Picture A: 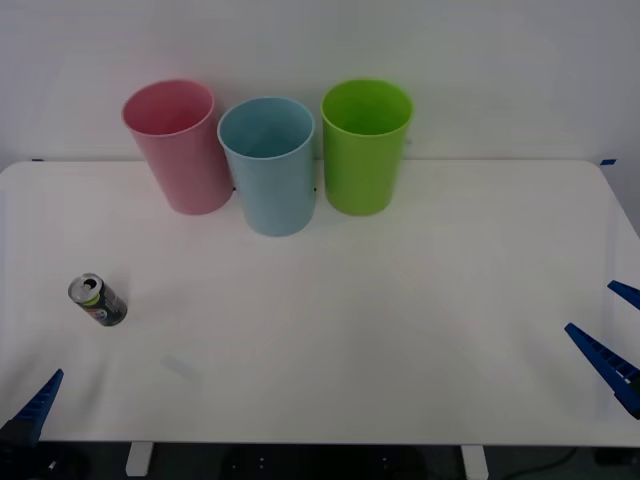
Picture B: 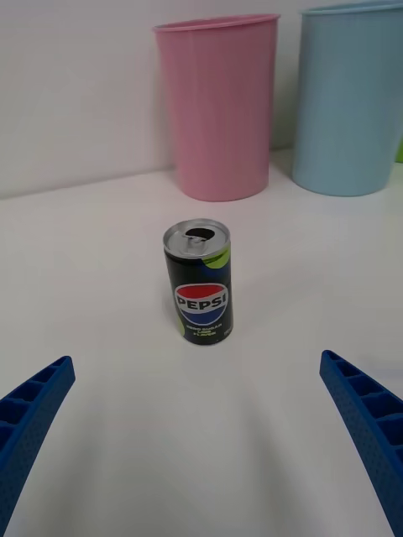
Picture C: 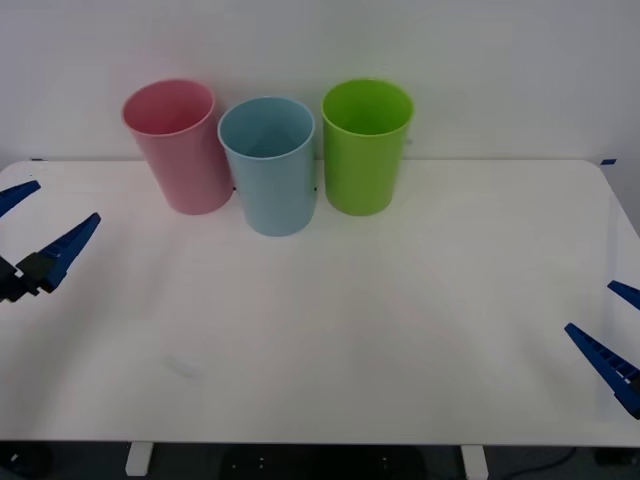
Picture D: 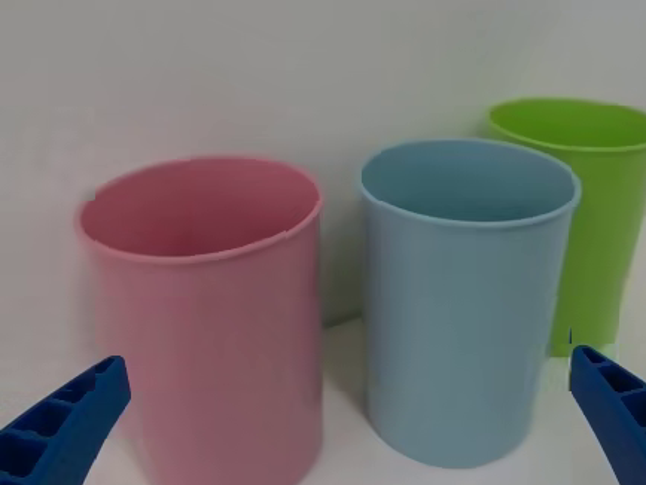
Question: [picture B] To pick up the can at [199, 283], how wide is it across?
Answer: About 4.9 centimeters.

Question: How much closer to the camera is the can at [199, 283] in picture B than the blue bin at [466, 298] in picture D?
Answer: 14.1 centimeters.

